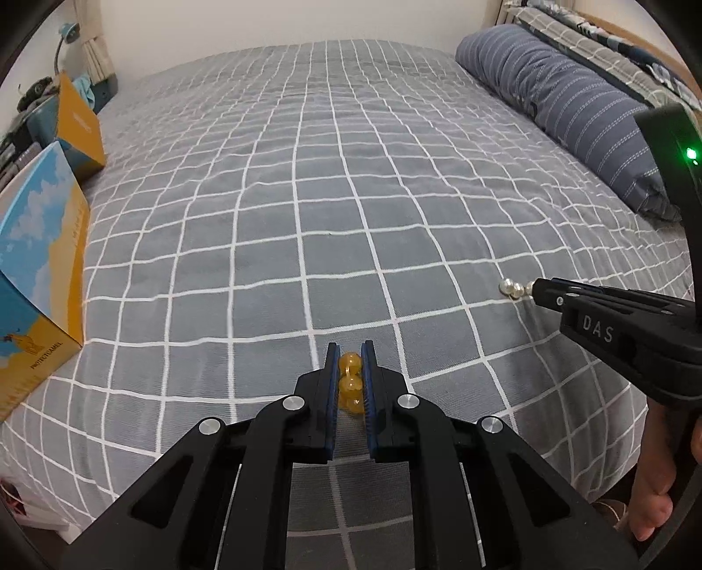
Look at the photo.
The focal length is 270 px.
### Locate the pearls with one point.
(511, 287)

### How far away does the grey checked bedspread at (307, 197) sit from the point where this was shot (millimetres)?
around 212mm

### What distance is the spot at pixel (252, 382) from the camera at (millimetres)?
around 132mm

